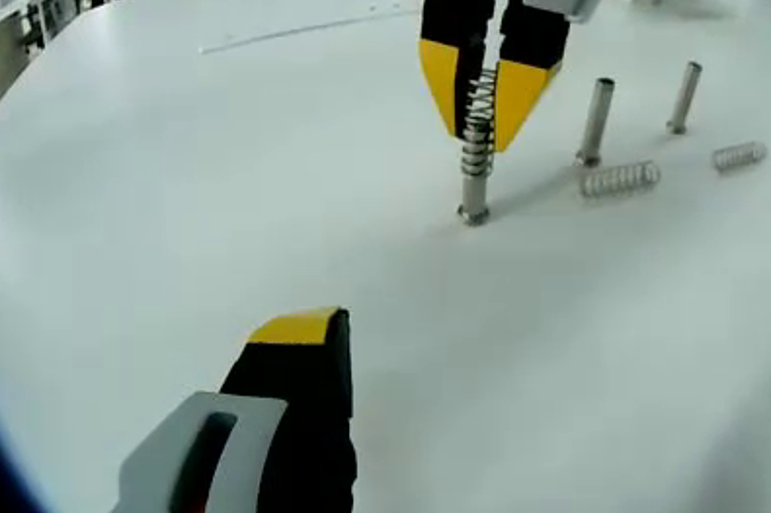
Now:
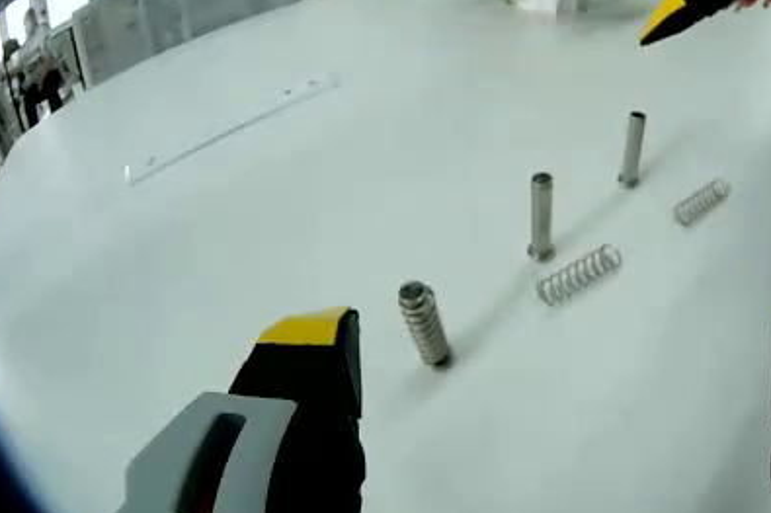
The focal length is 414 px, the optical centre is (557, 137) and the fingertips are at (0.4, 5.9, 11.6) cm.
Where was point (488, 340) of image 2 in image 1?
[525, 211]
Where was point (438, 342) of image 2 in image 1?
[480, 192]
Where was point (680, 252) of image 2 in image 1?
[713, 192]
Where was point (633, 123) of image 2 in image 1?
[689, 73]
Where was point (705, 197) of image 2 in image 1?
[742, 154]
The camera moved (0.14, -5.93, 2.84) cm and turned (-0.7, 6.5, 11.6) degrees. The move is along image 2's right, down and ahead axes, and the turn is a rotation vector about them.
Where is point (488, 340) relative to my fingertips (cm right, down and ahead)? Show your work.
In image 1: (525, 211)
Lens distortion: too large to triangulate
Estimated depth ≈ 19.0 cm
Right of the camera ≈ -3.5 cm
Down from the camera ≈ 10.3 cm
Offset = (right, down, depth) − fingertips = (-3.5, 10.3, 19.0) − (0.4, 5.9, 11.6) = (-3.9, 4.4, 7.4) cm
Between the fingers? no
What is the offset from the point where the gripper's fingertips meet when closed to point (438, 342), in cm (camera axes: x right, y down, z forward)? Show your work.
In image 1: (480, 192)
Lens distortion: too large to triangulate
Estimated depth ≈ 16.5 cm
Right of the camera ≈ -5.4 cm
Down from the camera ≈ 9.3 cm
Offset = (right, down, depth) − fingertips = (-5.4, 9.3, 16.5) − (0.4, 5.9, 11.6) = (-5.8, 3.4, 4.9) cm
Between the fingers? no
